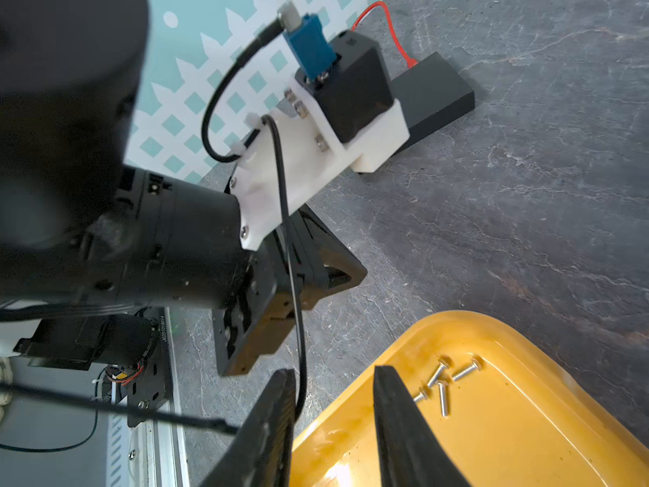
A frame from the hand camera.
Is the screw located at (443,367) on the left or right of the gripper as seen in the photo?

That's right.

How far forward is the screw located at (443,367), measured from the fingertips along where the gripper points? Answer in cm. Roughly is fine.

The screw located at (443,367): 10 centimetres.

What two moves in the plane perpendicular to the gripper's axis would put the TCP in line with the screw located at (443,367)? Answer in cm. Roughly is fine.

The gripper should go 9 centimetres to the right and 11 centimetres down.

